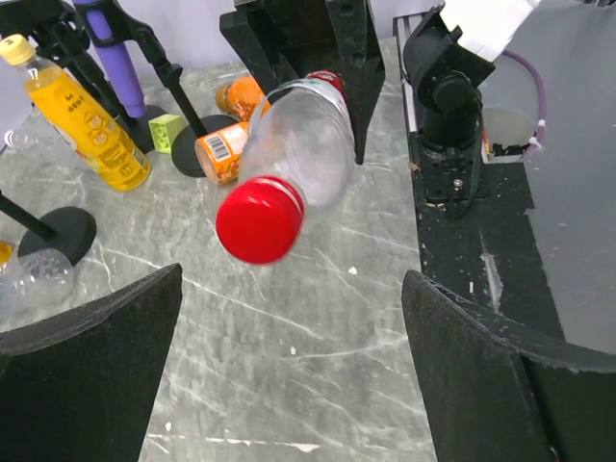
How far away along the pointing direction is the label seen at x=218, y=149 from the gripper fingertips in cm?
28.9 centimeters
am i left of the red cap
no
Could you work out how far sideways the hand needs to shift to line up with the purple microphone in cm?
21.4 centimeters to the left
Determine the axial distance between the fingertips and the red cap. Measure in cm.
1.0 centimeters
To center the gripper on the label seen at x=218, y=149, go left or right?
left
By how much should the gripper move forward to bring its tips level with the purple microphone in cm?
33.4 centimeters
